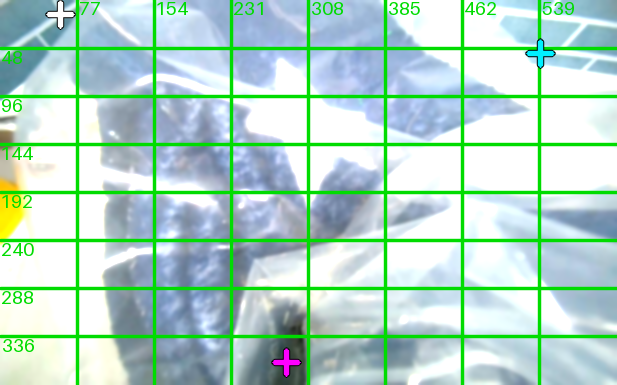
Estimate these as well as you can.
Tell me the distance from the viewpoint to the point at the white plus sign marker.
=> 34.7 centimetres.
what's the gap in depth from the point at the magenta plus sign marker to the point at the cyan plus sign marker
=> 28.1 centimetres.
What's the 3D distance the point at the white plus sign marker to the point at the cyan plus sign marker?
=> 78.1 centimetres.
